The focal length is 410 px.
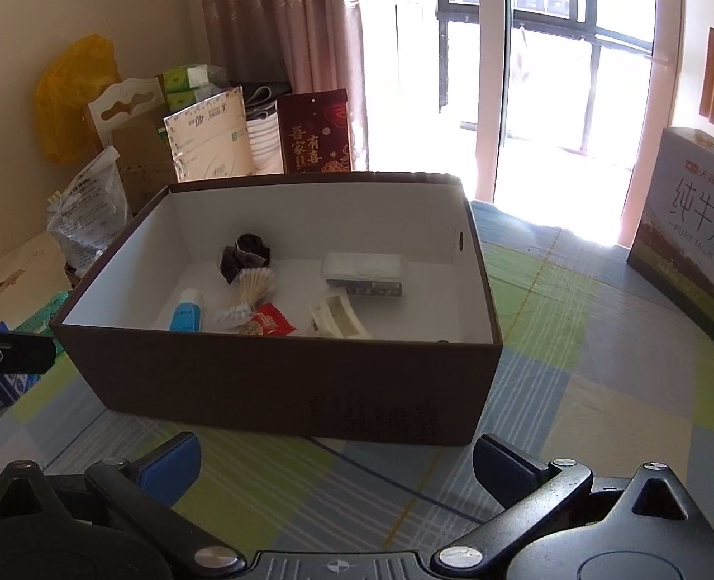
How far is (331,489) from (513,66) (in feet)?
5.344

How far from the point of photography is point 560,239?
54.7 centimetres

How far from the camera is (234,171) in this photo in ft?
4.409

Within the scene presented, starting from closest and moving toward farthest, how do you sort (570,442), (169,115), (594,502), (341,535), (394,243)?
1. (594,502)
2. (341,535)
3. (570,442)
4. (394,243)
5. (169,115)

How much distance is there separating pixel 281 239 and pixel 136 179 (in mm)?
921

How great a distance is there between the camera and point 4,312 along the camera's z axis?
37.56 inches

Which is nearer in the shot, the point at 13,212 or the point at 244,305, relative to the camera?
the point at 244,305

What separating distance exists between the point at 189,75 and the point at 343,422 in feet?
4.427

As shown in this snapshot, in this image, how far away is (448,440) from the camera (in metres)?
0.307

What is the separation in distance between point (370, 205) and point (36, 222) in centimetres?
155.9

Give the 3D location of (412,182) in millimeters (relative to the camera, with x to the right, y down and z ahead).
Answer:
(59, -116, 436)

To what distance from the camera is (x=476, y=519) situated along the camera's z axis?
0.869 ft

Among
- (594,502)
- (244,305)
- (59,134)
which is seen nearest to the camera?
(594,502)

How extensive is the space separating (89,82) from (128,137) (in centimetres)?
39.1

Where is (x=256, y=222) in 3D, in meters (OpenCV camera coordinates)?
(-0.118, -0.081, 0.483)

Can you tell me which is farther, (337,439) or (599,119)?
(599,119)

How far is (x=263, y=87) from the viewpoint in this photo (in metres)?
1.396

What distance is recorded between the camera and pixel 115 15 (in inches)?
49.33

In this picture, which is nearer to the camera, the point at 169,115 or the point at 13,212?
the point at 169,115

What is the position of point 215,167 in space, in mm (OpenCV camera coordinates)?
(-444, -400, 1251)

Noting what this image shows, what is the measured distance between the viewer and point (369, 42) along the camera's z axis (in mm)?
1458

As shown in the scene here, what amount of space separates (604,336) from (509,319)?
4.47 inches
